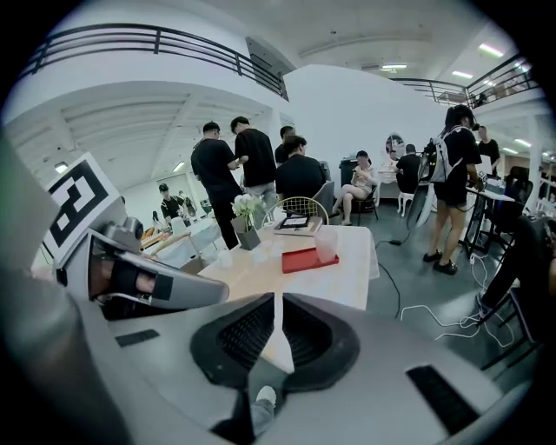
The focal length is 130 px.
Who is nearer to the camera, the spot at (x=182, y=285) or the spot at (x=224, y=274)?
spot at (x=182, y=285)

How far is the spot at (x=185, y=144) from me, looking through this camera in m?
2.854

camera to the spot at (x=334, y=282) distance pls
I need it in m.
0.347

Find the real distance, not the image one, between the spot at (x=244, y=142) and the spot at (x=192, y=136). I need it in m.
2.646

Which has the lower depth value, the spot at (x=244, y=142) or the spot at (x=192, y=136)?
spot at (x=244, y=142)

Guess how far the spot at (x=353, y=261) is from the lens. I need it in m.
0.402

